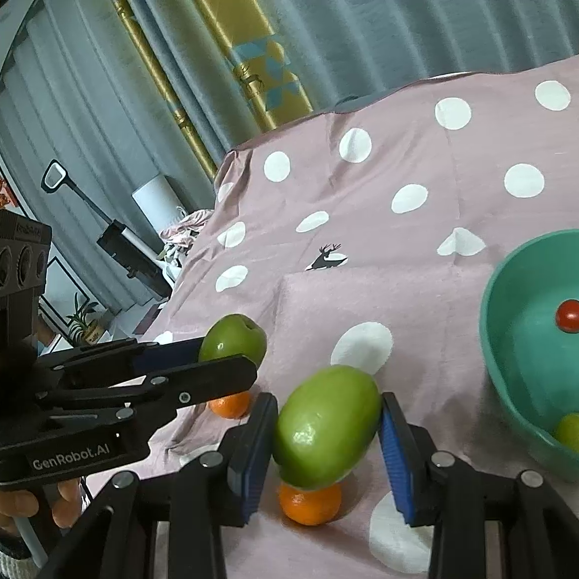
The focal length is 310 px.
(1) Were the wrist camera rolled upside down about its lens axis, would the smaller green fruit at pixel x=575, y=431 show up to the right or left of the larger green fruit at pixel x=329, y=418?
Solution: left
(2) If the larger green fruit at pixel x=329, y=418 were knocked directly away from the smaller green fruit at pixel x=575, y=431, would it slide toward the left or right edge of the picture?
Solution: left
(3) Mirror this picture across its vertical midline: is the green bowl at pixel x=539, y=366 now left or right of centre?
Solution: left
